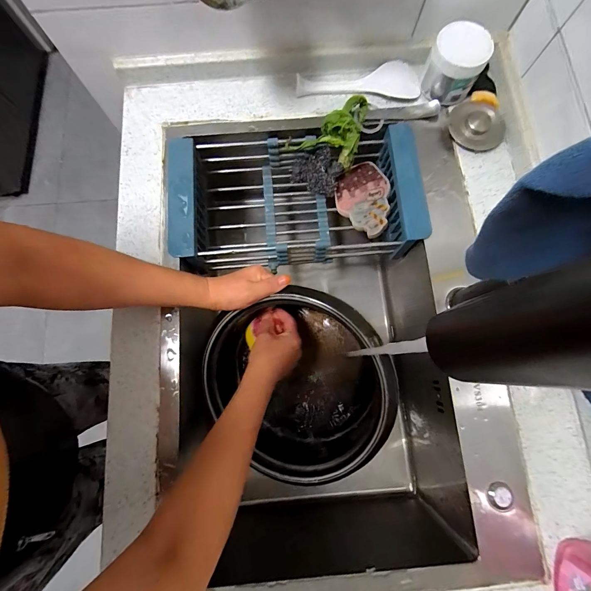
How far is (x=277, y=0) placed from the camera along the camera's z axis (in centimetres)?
41.4

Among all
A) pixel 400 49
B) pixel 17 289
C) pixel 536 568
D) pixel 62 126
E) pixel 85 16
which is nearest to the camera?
pixel 17 289

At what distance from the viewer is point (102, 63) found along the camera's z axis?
1.581 feet

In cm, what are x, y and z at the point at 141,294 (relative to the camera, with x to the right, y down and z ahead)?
(-17.7, -0.1, 36.0)

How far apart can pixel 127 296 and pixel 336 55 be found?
468 millimetres

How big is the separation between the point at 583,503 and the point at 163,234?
0.638 meters

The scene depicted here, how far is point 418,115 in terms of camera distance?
0.492 metres

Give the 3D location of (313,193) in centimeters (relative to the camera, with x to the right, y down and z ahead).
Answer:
(3.1, -17.7, 54.0)

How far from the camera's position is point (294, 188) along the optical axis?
0.553m

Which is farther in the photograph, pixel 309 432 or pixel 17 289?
pixel 309 432

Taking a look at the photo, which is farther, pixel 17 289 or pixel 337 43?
pixel 337 43

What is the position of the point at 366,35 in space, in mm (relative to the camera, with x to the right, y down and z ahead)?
(109, -398, 479)

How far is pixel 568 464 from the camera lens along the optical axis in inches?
15.10

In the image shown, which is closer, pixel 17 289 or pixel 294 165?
pixel 17 289

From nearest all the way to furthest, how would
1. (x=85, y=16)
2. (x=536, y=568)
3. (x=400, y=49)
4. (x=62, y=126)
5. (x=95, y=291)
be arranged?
(x=95, y=291) → (x=536, y=568) → (x=85, y=16) → (x=400, y=49) → (x=62, y=126)

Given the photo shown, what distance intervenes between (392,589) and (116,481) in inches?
13.60

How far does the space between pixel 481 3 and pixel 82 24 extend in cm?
55.9

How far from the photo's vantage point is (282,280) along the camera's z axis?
410 mm

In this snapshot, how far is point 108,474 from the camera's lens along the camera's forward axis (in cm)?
38.0

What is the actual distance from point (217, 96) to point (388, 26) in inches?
11.06

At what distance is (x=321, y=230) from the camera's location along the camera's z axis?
53.4cm

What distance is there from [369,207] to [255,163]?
0.213m

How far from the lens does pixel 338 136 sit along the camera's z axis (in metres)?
0.483
